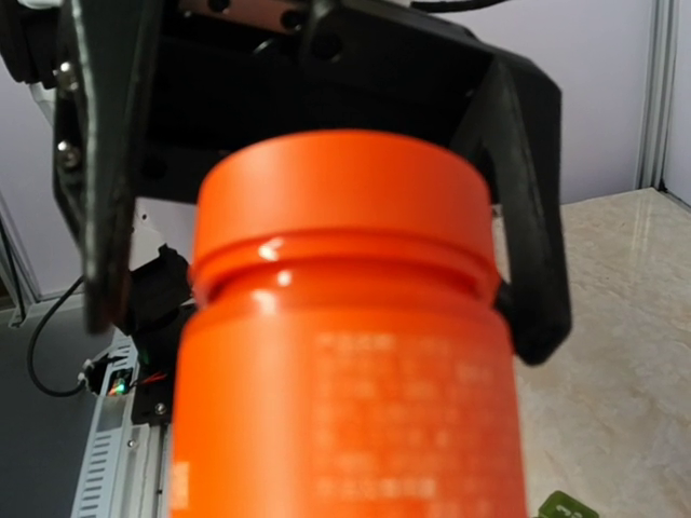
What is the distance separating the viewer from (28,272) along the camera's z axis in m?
0.757

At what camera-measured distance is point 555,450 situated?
447 millimetres

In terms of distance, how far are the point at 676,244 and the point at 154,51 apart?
0.761 metres

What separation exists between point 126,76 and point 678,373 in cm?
56.9

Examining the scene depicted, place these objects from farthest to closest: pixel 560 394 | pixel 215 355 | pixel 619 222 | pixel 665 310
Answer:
pixel 619 222
pixel 665 310
pixel 560 394
pixel 215 355

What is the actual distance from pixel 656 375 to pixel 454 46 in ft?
1.615

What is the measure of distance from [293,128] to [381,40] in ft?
0.118

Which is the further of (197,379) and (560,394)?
(560,394)

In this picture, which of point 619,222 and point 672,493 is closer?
point 672,493

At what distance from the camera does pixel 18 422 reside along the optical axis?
558 mm

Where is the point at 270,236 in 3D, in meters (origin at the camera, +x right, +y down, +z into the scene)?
(-0.009, -0.003, 0.069)

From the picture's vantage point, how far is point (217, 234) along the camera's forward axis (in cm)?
7.5

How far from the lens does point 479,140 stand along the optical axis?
0.466ft

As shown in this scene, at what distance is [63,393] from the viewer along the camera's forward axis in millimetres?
588

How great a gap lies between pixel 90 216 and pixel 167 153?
0.217 feet

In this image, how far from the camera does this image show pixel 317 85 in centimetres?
14.3

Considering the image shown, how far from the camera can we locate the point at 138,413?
1.776 feet

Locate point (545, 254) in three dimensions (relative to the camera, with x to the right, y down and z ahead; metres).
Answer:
(0.043, -0.001, 0.111)

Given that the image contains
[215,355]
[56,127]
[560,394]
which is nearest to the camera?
[215,355]

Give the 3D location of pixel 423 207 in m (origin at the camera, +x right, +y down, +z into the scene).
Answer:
(0.011, -0.007, 0.070)

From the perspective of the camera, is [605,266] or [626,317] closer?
[626,317]

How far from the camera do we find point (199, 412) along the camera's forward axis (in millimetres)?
64
